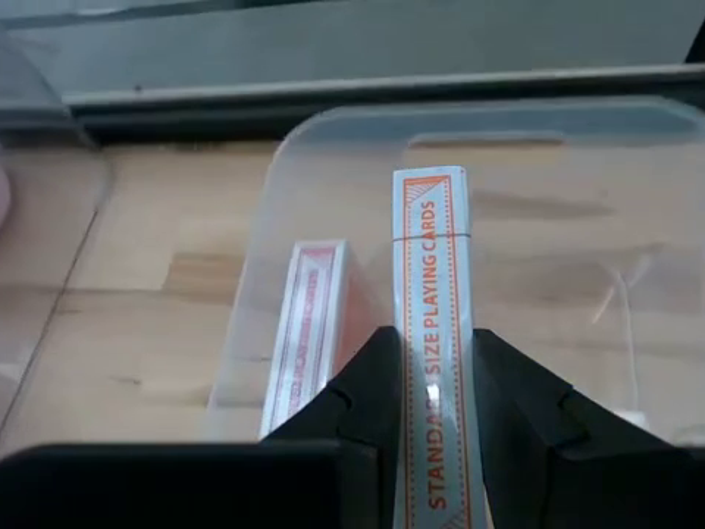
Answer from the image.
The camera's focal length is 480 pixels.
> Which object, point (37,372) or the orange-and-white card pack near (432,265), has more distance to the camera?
Point (37,372)
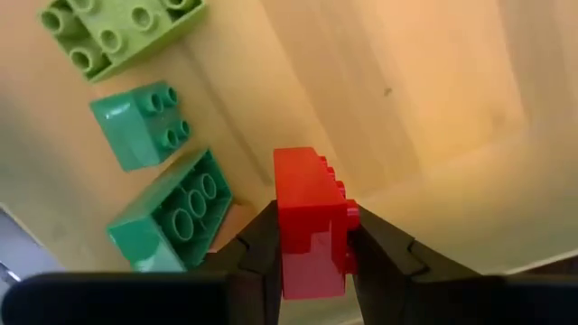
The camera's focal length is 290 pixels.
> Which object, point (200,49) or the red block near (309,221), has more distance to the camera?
Point (200,49)
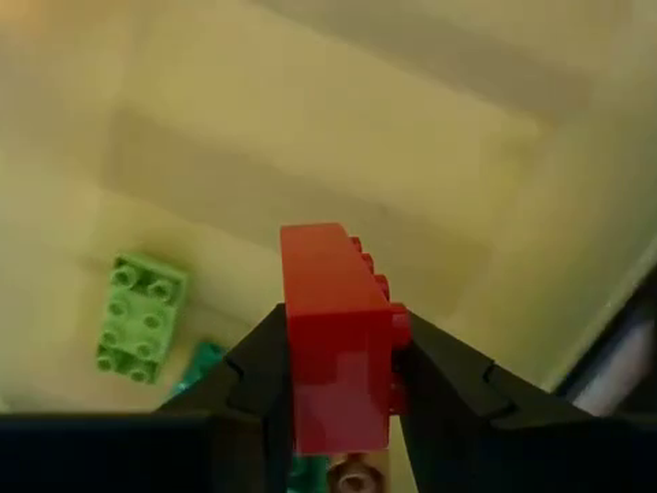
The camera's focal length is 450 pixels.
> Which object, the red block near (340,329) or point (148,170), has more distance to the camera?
Point (148,170)
